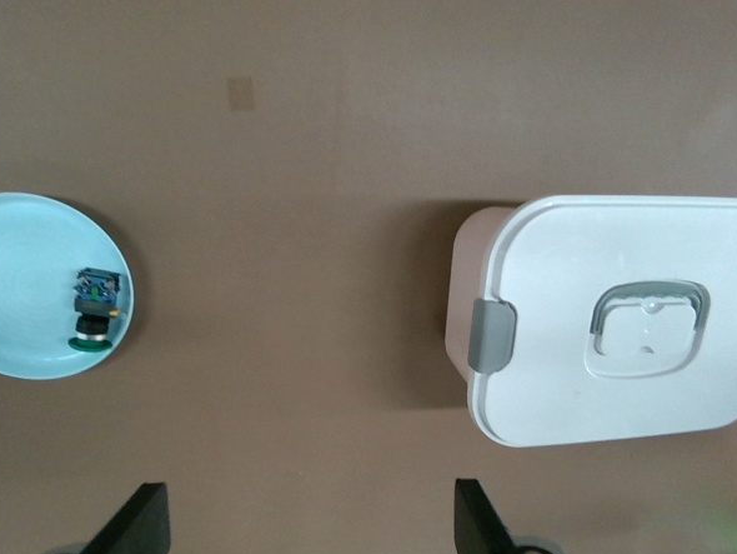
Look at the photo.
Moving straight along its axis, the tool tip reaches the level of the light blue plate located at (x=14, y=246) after 30 centimeters.
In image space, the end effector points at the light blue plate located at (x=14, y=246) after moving up.
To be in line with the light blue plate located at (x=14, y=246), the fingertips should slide 31 centimeters left.
